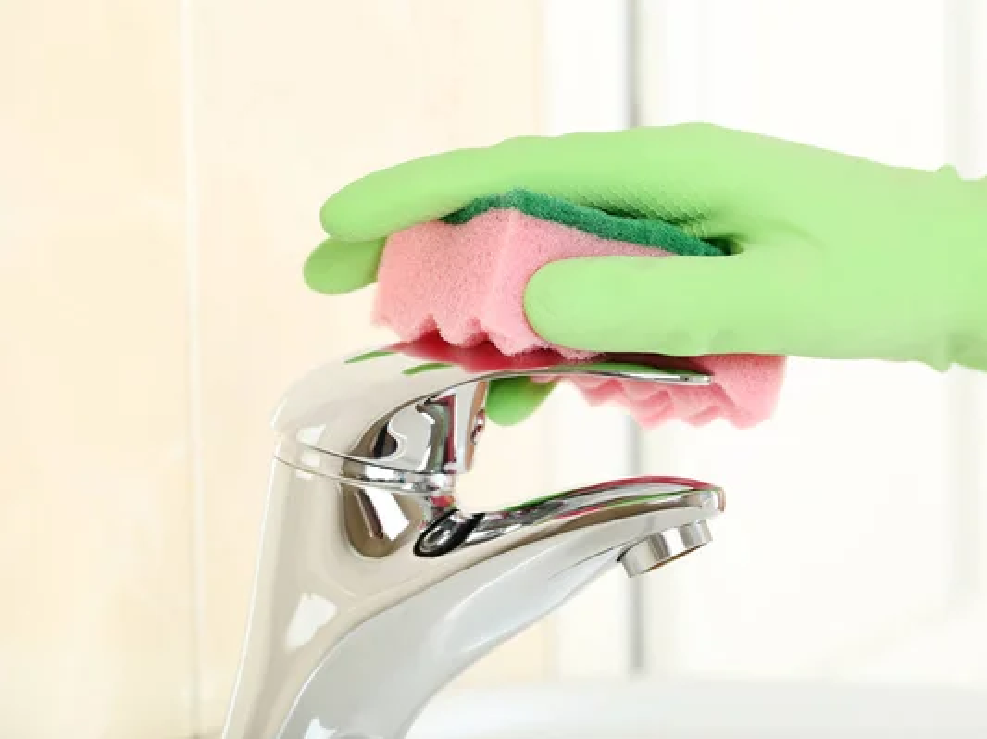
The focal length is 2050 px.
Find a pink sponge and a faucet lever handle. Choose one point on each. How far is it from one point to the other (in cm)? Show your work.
Pink sponge: at (493, 313), depth: about 46.5 cm
Faucet lever handle: at (419, 410), depth: about 48.5 cm
Offset in the image plane: about 2.9 cm
Depth offset = 48.5 - 46.5 = 2.0 cm
Total distance = sqrt(offset in the image plane^2 + depth offset^2) = sqrt(2.9^2 + 2.0^2) = 3.5 cm
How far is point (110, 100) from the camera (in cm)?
58.5
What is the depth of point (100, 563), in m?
0.583
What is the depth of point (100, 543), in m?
0.582
